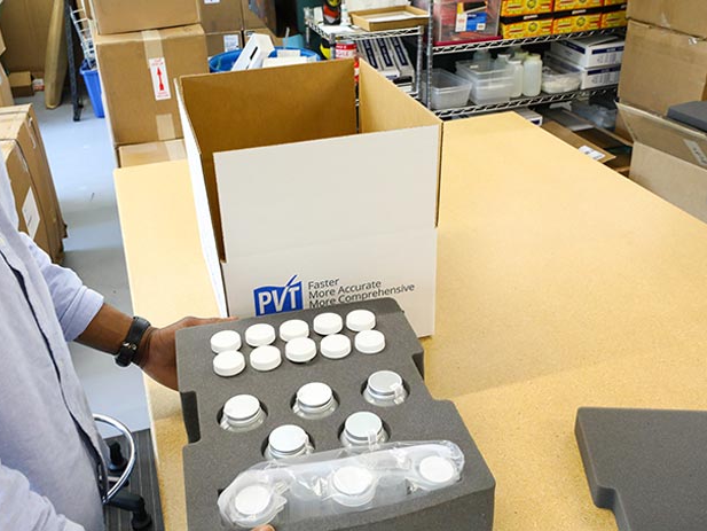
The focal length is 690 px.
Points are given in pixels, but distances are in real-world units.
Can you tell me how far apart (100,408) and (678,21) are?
2540mm

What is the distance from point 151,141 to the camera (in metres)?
2.46

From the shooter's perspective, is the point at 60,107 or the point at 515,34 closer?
the point at 515,34

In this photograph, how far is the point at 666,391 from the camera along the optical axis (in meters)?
0.90

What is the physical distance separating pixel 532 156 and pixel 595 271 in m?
0.52

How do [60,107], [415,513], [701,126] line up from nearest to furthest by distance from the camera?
1. [415,513]
2. [701,126]
3. [60,107]

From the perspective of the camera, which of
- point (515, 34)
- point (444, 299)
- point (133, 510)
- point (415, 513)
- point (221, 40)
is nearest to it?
point (415, 513)

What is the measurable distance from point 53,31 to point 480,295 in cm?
465

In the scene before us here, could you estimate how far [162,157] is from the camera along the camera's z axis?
231 centimetres

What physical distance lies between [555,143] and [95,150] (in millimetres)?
3170

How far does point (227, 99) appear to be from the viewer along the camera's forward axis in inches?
44.7

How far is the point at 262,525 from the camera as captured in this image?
1.93 ft

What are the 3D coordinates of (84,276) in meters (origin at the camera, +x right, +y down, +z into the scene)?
(-1.09, 0.05, 2.75)

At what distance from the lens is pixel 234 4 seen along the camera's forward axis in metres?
4.10

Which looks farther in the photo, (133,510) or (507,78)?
(507,78)

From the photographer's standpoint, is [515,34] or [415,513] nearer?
[415,513]

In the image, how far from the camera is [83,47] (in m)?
4.62

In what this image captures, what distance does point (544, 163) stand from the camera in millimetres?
1580

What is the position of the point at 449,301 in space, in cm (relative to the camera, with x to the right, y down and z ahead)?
(15, 6, 111)

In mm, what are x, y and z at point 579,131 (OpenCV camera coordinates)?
(1062, -631, 3274)

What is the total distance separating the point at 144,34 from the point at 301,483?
209 centimetres

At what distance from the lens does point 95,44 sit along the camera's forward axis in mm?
2281

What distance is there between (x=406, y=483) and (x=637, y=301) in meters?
0.63
